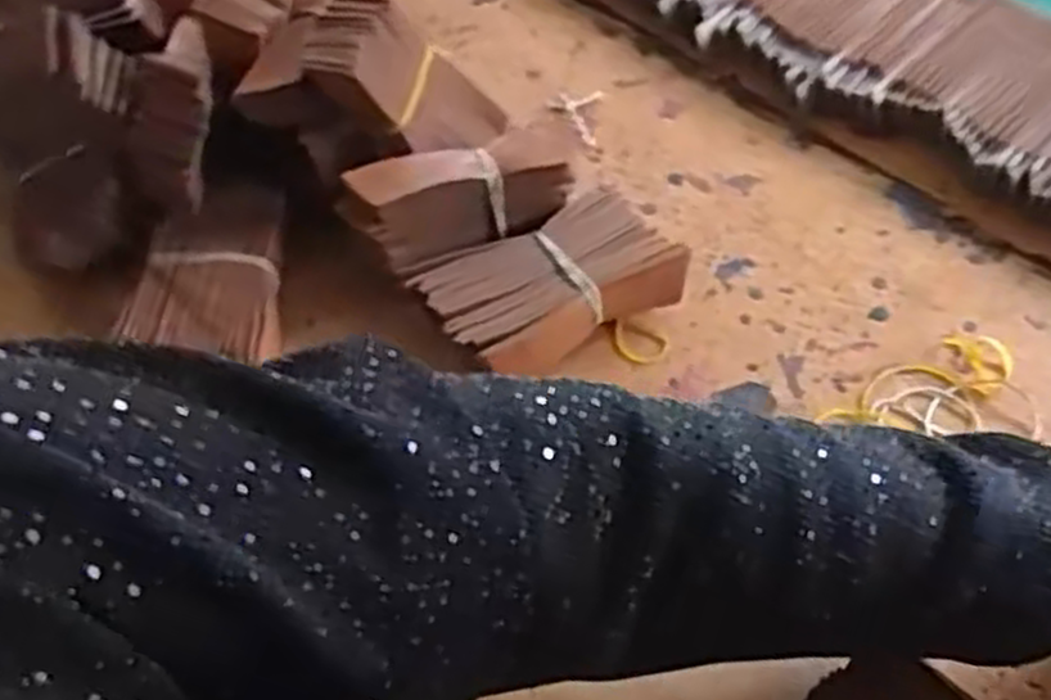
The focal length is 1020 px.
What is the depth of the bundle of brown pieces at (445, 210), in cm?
54.5
